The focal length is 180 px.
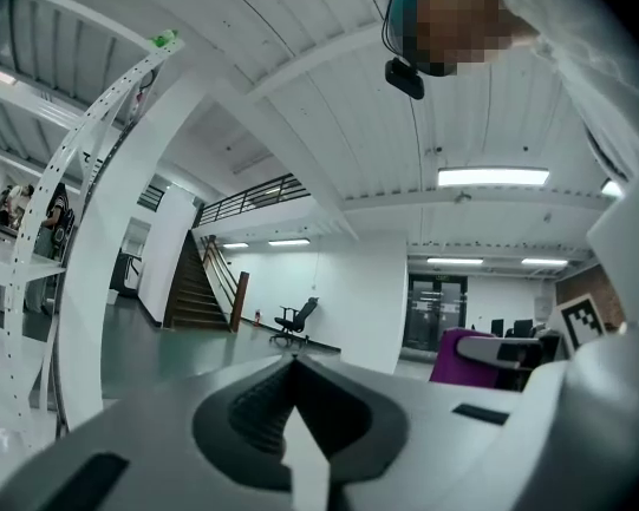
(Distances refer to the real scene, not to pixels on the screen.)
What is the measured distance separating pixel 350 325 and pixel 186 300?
131.44 inches

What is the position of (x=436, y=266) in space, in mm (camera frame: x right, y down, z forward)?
(3332, 265, 4685)

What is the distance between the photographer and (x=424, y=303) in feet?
16.83

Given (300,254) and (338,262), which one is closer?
(338,262)

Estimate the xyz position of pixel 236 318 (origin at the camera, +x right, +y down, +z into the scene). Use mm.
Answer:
(-1629, 1248, 3161)

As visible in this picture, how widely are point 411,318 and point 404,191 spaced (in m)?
4.28

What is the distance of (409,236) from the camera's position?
3.75 m

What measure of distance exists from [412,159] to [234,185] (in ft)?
23.53

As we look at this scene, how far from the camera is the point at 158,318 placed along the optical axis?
6.264ft

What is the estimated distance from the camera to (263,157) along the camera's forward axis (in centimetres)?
593.7

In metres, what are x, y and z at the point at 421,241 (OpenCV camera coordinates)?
(2.304, -0.337, 3.834)

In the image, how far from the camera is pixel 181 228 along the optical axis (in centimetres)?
236.3

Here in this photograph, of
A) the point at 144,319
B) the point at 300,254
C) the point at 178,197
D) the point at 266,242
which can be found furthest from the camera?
the point at 266,242

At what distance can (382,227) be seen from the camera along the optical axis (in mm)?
3571

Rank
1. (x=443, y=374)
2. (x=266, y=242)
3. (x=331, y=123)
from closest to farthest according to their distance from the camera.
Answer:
1. (x=443, y=374)
2. (x=331, y=123)
3. (x=266, y=242)

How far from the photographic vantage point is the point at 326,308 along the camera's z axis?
379.7 cm

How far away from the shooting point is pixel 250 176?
6.94 meters

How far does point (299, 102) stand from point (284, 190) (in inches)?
103.72

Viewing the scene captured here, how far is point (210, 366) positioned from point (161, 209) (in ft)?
16.07

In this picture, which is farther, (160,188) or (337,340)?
(160,188)

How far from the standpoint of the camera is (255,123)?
4.597ft

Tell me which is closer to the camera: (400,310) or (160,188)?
(400,310)

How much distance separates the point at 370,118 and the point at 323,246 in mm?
3082
